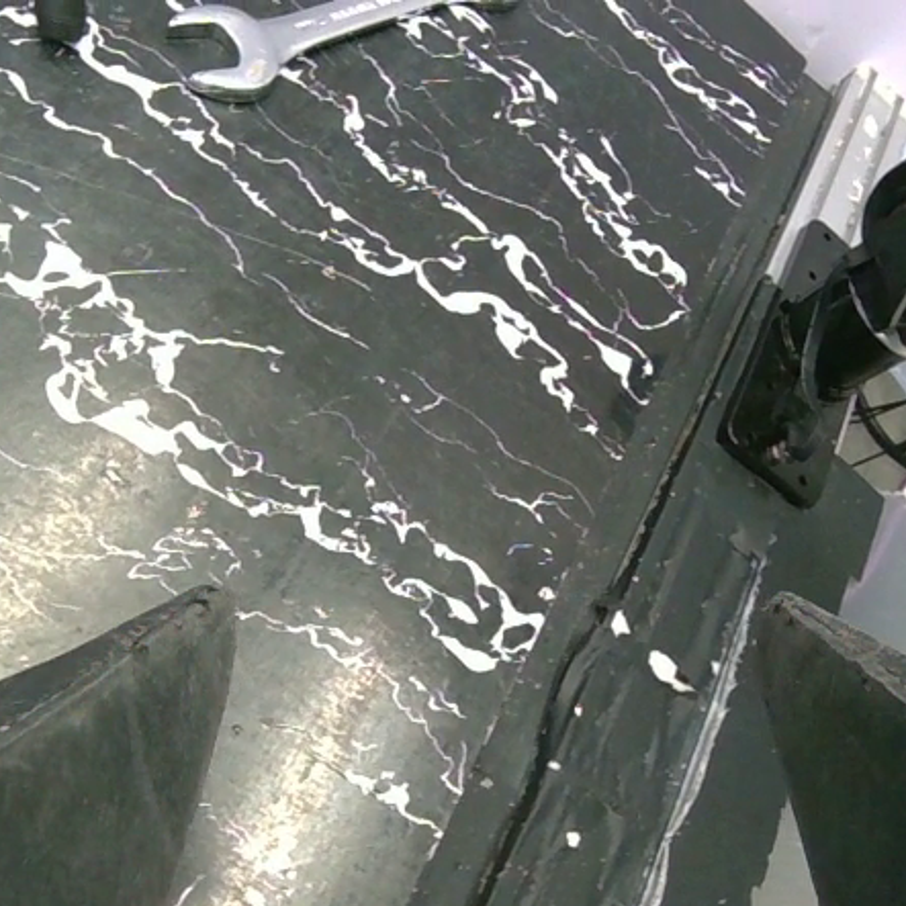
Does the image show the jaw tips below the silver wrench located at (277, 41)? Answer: Yes
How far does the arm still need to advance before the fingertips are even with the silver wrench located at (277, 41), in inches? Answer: Approx. 13.7 in
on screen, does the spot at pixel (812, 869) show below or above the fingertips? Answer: Below
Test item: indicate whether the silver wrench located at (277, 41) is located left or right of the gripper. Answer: Left
